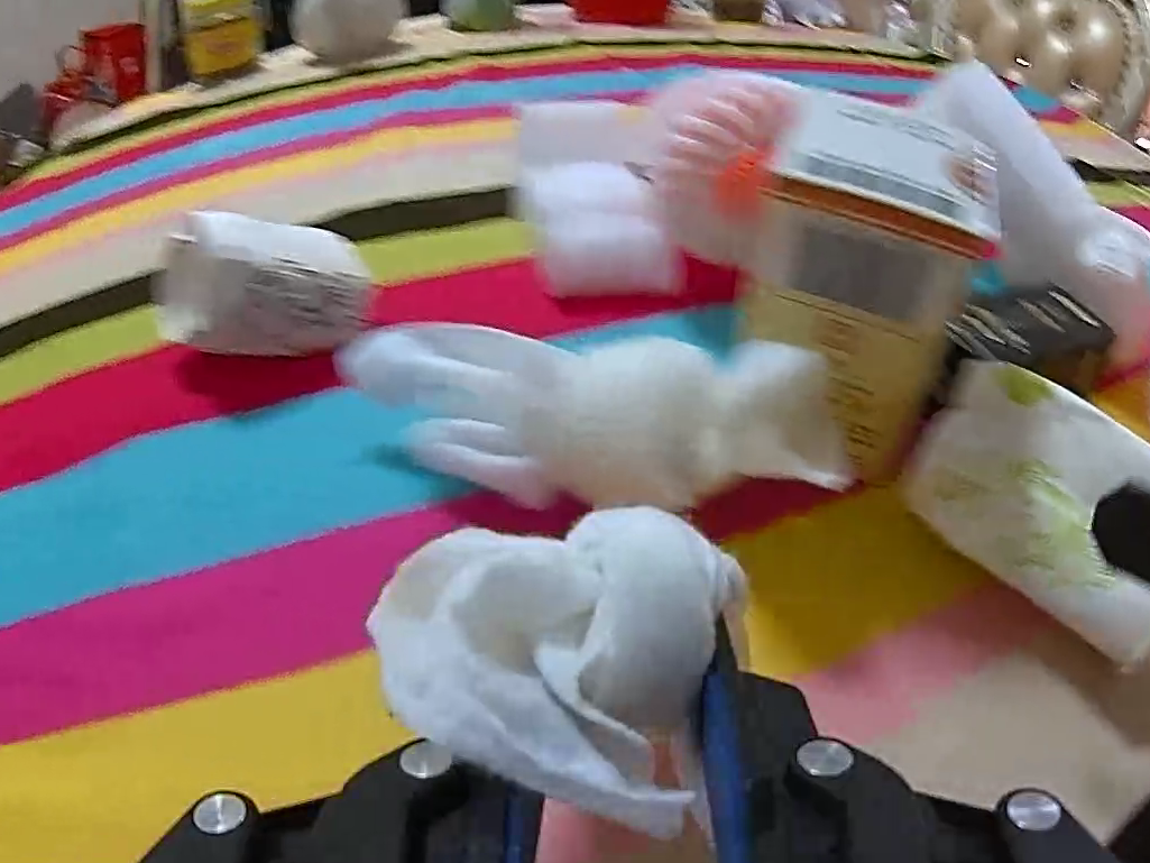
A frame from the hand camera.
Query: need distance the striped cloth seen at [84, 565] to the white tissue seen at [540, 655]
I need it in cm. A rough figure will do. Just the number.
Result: 17
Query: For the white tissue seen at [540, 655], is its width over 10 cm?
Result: No.
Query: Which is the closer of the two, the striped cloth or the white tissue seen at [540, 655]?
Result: white tissue
